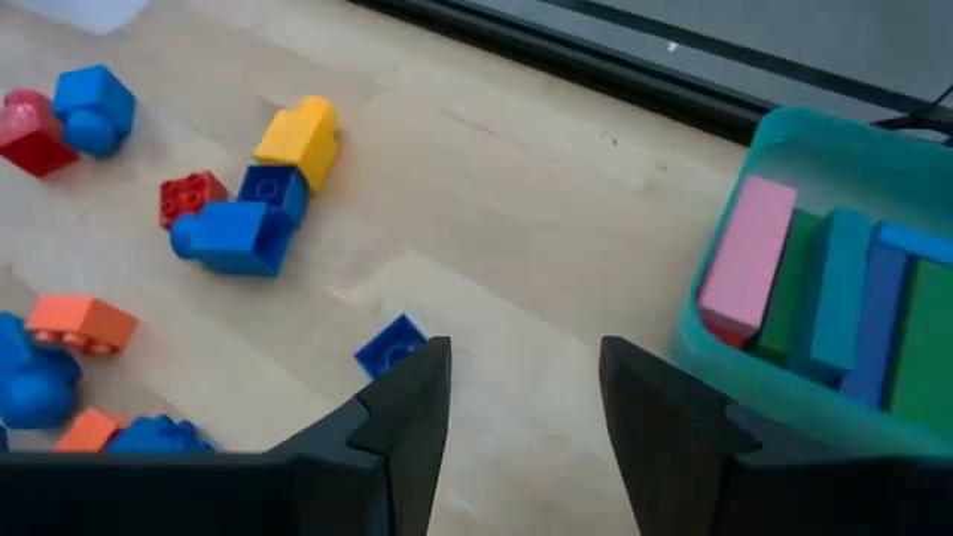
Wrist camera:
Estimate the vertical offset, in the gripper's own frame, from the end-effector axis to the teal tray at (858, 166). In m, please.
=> up: 0.023
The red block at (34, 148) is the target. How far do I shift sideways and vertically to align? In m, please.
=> left: 0.308, up: 0.020
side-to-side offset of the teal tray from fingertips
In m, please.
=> right: 0.165
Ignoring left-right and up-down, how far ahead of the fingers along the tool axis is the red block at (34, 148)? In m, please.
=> 0.232
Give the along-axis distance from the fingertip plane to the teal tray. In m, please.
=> 0.129
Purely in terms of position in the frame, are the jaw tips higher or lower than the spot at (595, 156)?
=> lower
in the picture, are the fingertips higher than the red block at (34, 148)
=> no
